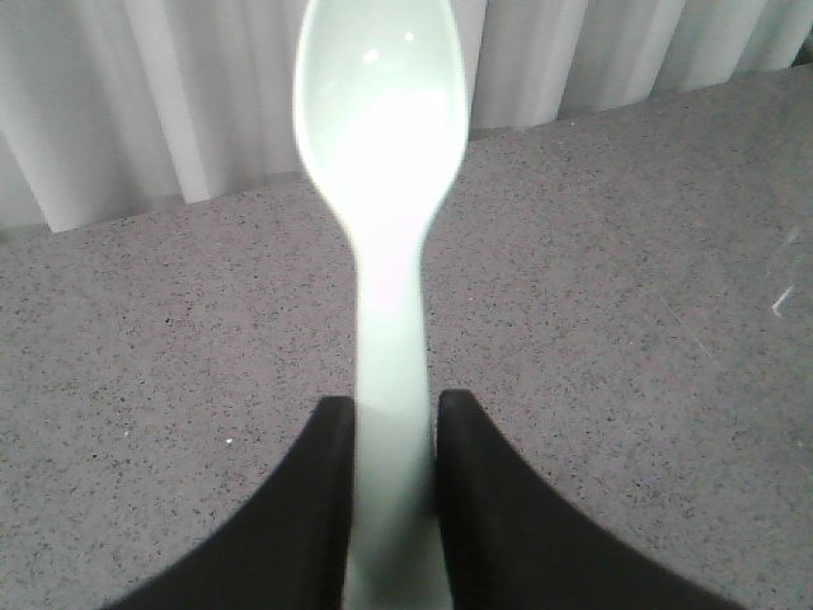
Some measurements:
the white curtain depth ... 57.7 centimetres
